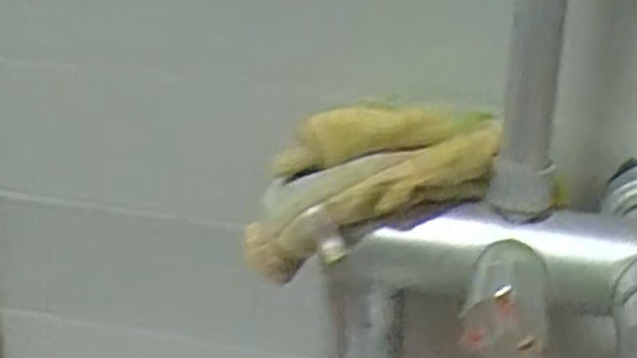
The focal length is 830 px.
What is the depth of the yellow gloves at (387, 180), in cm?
44.2
